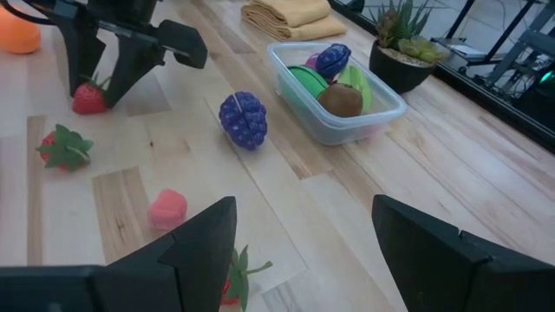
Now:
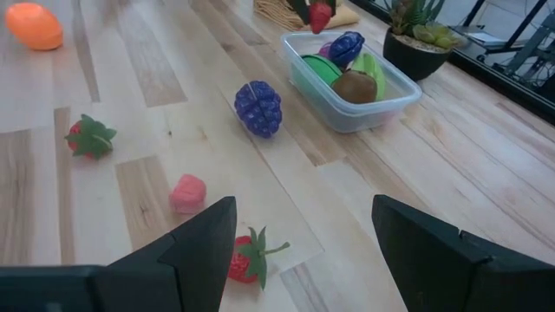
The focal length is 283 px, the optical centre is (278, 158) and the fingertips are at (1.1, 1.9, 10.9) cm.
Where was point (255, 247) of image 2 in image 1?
[236, 268]
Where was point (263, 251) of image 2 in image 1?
[244, 271]
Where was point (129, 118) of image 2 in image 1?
[109, 128]
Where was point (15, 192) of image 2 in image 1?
out of view
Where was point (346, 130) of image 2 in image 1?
[332, 142]
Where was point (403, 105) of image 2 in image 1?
[389, 118]
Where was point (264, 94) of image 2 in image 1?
[250, 105]
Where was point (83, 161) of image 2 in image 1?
[56, 173]
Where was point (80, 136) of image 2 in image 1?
[53, 147]
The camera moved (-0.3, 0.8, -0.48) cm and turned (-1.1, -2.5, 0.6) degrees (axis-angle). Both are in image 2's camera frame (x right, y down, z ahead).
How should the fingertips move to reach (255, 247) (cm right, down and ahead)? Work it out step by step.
Same point in image 1: (236, 268)
Lens distortion: small
With the camera's turn undone = (236, 268) rotated by (1.1, 2.5, -0.6) degrees = (250, 262)
Parallax in y = 262 - 247 = 15 px
Pixels from centre = 262 - 158 = 104 px
Depth = (focal length · move down - pixels from centre · move ahead) / parallax = (283 · 0.8 - 104 · (-0.48)) / 15 = (226.4 - (-49.92)) / 15 = 276.32 / 15 = 18.4 cm
Right of the camera = (x - centre x) · depth / focal length = (255 - 278) · 18.4 / 283 = -1.5 cm
Down from the camera = (y - centre y) · depth / focal length = (247 - 158) · 18.4 / 283 = 5.8 cm
From the fingertips = (right, down, depth) - fingertips = (-1.5, 5.8, 18.4) - (1.1, 1.9, 10.9) = (-2.6, 3.9, 7.5) cm
Would closing now pinch that exact spot? no
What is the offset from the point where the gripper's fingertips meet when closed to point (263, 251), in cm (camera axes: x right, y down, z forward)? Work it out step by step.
Same point in image 1: (244, 271)
Lens distortion: small
With the camera's turn undone = (244, 271) rotated by (1.1, 2.5, -0.6) degrees = (258, 265)
Parallax in y = 265 - 251 = 14 px
Pixels from centre = 265 - 158 = 107 px
Depth = (focal length · move down - pixels from centre · move ahead) / parallax = (283 · 0.8 - 107 · (-0.48)) / 14 = (226.4 - (-51.36)) / 14 = 277.76 / 14 = 19.8 cm
Right of the camera = (x - centre x) · depth / focal length = (263 - 278) · 19.8 / 283 = -1.0 cm
Down from the camera = (y - centre y) · depth / focal length = (251 - 158) · 19.8 / 283 = 6.5 cm
From the fingertips = (right, down, depth) - fingertips = (-1.0, 6.5, 19.8) - (1.1, 1.9, 10.9) = (-2.1, 4.6, 8.9) cm
Would closing now pinch that exact spot? no
